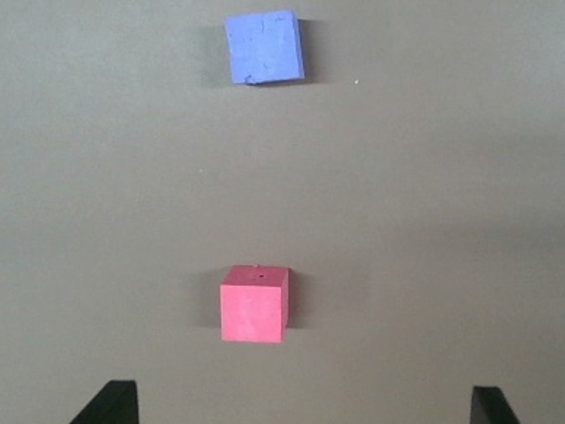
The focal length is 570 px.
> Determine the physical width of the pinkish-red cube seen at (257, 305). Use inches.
2.7 in
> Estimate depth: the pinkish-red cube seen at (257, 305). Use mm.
553 mm
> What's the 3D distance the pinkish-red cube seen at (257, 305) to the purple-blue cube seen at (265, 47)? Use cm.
24.4 cm
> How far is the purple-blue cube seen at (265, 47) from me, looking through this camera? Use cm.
50.3 cm
